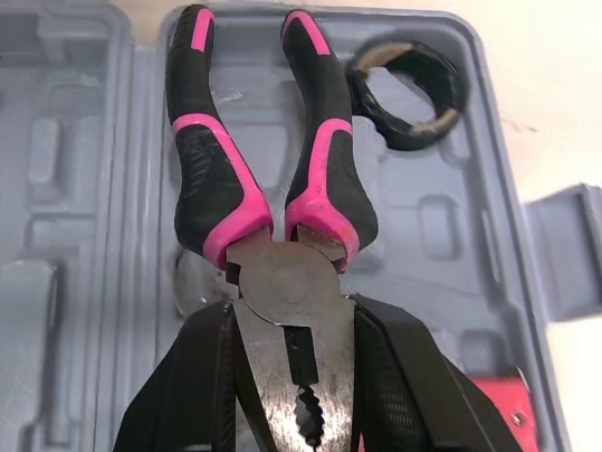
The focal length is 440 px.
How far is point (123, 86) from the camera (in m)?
0.153
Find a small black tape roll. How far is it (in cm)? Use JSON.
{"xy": [403, 95], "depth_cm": 16.8}
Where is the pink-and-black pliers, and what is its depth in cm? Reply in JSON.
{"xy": [208, 179], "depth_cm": 10.5}
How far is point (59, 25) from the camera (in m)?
0.157
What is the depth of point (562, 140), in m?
0.178
